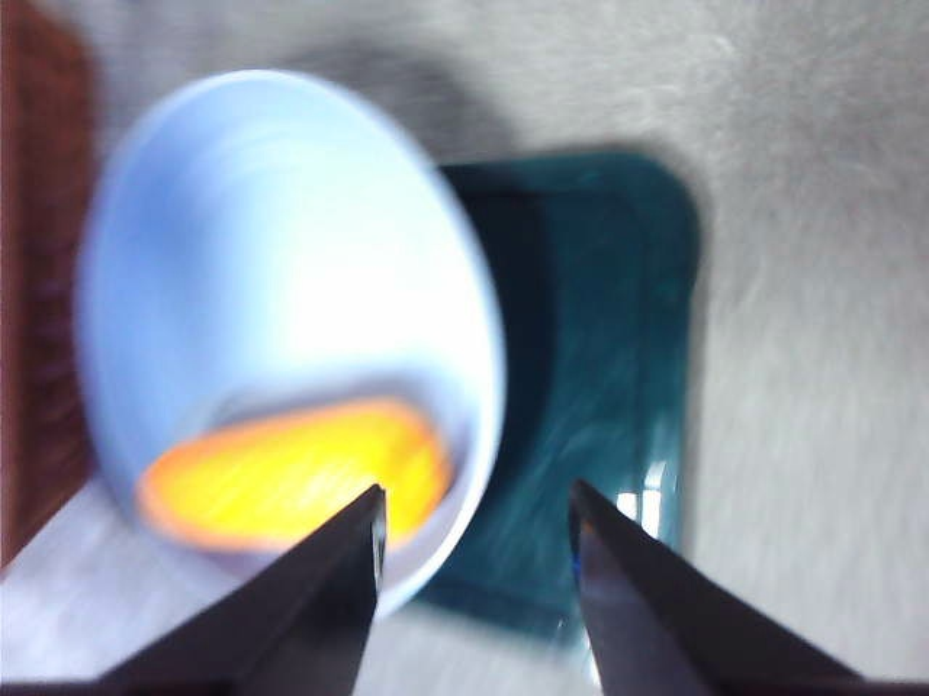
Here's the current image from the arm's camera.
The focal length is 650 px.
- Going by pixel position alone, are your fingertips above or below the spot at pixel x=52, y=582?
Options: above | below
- above
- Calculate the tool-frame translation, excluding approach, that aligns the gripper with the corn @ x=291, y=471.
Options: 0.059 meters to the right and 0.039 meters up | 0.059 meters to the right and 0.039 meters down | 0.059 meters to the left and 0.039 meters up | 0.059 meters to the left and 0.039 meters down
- 0.059 meters to the left and 0.039 meters down
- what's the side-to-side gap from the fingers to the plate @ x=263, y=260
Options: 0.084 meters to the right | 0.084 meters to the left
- 0.084 meters to the left
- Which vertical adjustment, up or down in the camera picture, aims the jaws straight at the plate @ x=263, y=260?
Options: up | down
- up
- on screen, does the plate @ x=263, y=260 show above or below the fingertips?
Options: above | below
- above
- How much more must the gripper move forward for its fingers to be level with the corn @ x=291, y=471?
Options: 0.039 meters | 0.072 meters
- 0.072 meters
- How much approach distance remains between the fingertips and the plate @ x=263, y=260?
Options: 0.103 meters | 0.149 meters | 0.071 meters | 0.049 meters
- 0.149 meters
